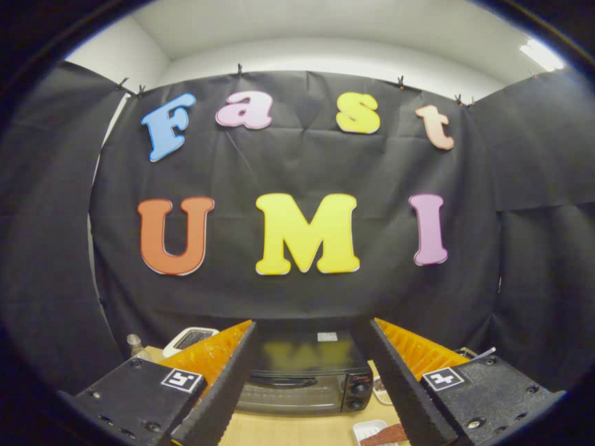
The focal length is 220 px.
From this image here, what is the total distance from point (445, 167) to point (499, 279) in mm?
659

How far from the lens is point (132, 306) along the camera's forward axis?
2.063 feet

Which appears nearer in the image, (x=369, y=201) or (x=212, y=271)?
(x=212, y=271)

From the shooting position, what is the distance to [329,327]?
26.59 inches

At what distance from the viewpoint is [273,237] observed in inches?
28.42

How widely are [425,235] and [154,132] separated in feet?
3.908

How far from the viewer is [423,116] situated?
2.649 feet

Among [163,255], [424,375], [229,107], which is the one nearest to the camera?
[424,375]

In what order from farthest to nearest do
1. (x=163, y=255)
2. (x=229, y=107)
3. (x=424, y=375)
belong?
(x=229, y=107), (x=163, y=255), (x=424, y=375)

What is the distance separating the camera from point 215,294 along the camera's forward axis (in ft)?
2.219

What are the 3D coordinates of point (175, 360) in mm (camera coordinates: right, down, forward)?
(-64, 76, 77)

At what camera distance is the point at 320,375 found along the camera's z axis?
31.4 cm

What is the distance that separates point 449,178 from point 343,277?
25.68 inches

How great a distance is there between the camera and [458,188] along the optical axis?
757 mm

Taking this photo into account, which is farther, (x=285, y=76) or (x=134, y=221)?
(x=285, y=76)

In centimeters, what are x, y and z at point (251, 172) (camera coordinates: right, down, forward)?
(-16.2, -20.3, 74.7)

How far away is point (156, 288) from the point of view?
0.655 metres

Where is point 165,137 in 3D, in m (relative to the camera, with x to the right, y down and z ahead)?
(-0.541, -0.407, 0.724)

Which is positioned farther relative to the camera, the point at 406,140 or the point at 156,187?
the point at 406,140

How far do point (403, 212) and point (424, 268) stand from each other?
0.252 metres

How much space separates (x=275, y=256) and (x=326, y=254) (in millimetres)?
167

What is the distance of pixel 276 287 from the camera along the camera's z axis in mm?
697

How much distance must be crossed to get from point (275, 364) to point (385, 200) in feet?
2.235
